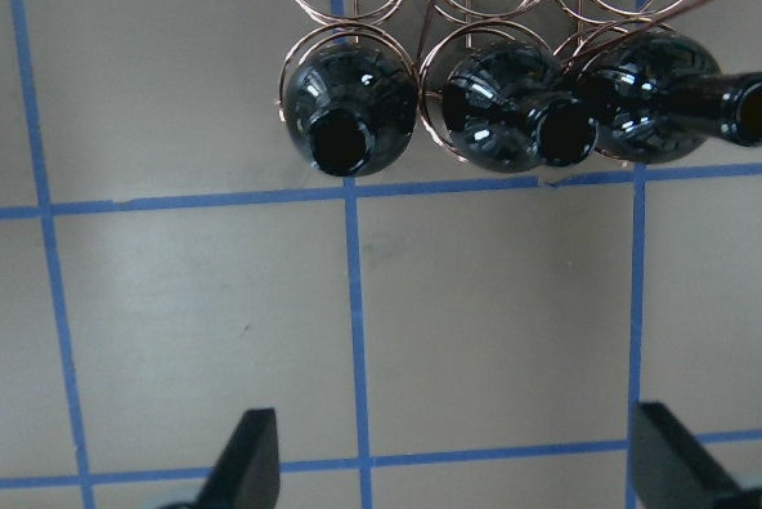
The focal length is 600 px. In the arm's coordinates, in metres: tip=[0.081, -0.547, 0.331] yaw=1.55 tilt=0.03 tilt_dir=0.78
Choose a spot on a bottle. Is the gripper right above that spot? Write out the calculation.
Bottle: at (658, 93)
Going straight down, the gripper lands at: (412, 225)
Gap right in the picture ≈ 0.118 m
Gap up in the picture ≈ 0.093 m
Picture right, in the arm's axes = (cos(yaw), sin(yaw)) = (cos(1.55), sin(1.55)) = (0.021, 1.000)
Picture up, in the arm's axes = (-sin(yaw), cos(yaw)) = (-1.000, 0.021)
Move = gap right × picture right + gap up × picture up = 0.118 × (0.021, 1.000) + 0.093 × (-1.000, 0.021) = (-0.091, 0.120) m
Goal = tip + move = (0.081, -0.547) + (-0.091, 0.120) = (-0.010, -0.427) m
Distance to move = √((-0.091)² + 0.120²) = 0.151 m
Lined up (within 0.02 m)? 0.151 ≥ 0.02, so no
